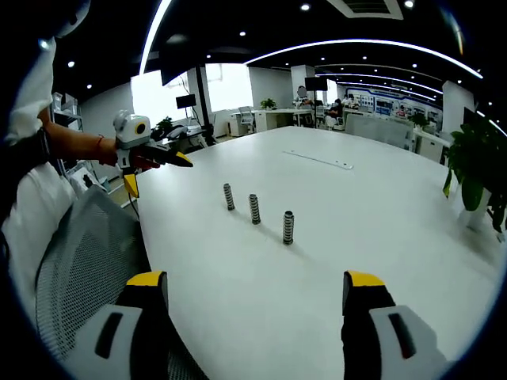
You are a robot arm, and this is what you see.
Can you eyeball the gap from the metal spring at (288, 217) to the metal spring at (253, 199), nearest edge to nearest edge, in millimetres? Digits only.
63
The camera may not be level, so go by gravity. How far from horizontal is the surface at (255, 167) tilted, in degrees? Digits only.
0
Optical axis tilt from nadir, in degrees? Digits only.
61
